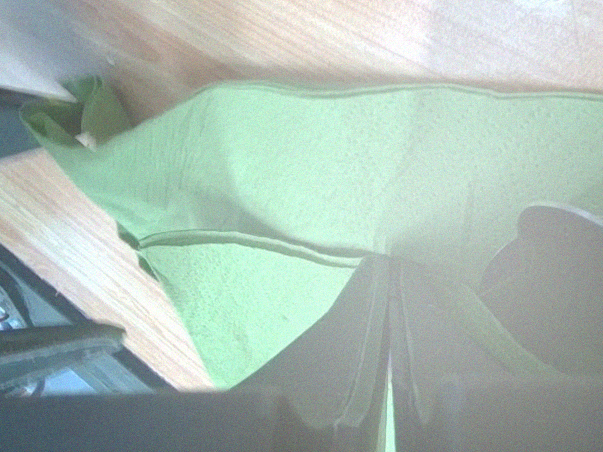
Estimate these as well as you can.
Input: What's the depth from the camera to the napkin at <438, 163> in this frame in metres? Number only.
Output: 0.116
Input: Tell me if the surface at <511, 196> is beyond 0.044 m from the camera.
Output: yes
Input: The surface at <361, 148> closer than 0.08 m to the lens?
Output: no
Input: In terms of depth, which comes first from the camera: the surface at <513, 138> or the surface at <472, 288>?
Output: surface at <513, 138>
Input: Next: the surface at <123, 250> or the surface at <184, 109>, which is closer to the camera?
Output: surface at <184, 109>
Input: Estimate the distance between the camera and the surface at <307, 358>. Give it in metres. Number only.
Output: 0.091
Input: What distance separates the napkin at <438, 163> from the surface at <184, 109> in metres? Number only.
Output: 0.070
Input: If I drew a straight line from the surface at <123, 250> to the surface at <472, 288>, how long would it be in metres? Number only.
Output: 0.193
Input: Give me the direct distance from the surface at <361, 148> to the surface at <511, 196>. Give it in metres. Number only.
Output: 0.032
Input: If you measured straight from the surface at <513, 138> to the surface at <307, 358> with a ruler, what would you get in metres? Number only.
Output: 0.047
